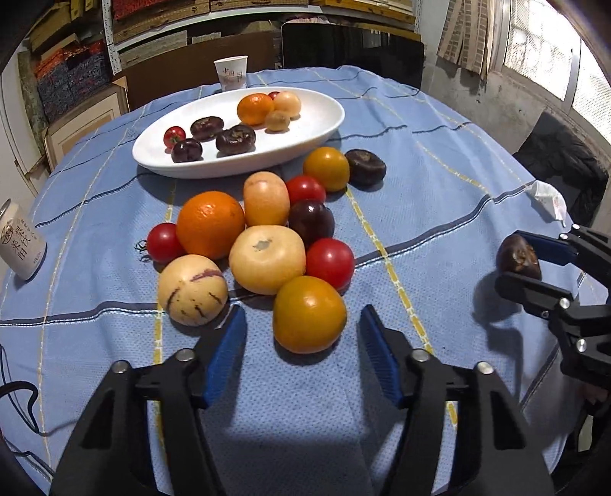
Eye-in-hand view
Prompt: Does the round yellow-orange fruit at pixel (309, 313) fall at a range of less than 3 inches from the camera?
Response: no

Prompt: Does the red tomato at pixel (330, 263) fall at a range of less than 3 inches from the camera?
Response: no

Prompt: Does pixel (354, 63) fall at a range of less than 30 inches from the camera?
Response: no

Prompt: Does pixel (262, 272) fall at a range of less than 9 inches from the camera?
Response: yes

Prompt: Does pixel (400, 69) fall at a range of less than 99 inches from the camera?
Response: yes

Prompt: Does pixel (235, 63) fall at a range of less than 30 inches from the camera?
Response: yes

